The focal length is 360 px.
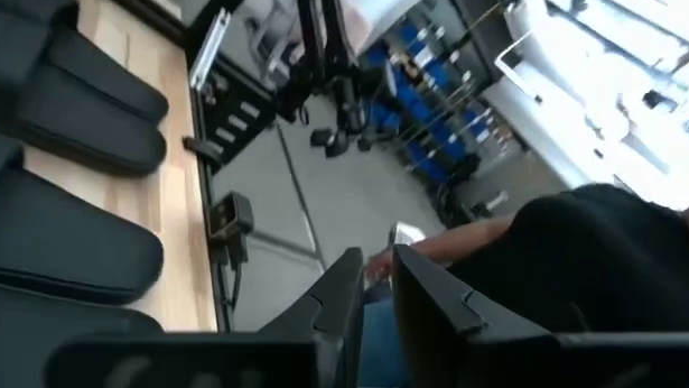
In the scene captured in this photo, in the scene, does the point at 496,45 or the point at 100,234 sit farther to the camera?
the point at 496,45

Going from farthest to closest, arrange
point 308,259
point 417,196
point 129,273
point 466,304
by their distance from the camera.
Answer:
point 417,196
point 308,259
point 129,273
point 466,304

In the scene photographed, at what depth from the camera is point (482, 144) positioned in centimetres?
499.2

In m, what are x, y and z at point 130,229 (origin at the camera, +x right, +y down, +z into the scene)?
(-0.184, 0.030, 0.311)

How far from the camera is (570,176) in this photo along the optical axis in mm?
4403

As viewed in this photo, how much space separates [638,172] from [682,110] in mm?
750

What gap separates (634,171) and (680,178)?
16.01 inches

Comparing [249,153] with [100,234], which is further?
[249,153]

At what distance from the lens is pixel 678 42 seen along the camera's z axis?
11.381 ft

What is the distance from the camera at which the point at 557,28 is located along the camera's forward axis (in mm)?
4439

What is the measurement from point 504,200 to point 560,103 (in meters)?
1.407

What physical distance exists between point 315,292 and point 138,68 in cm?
58.5

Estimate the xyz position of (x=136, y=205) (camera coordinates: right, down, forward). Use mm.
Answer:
(-214, 12, 372)

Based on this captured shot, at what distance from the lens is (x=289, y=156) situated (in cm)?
305.0

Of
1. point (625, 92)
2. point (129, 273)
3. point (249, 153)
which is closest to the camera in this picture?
point (129, 273)

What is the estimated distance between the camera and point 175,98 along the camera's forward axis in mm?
563

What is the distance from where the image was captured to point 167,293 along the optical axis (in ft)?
1.099

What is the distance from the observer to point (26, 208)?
0.835 ft

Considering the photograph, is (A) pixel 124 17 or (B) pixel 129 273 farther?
(A) pixel 124 17

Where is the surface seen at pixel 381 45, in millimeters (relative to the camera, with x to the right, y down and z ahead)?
(509, -2039, 4996)

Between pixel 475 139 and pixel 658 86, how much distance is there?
1.985 metres

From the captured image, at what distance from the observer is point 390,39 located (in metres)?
4.946

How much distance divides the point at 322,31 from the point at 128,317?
0.740m
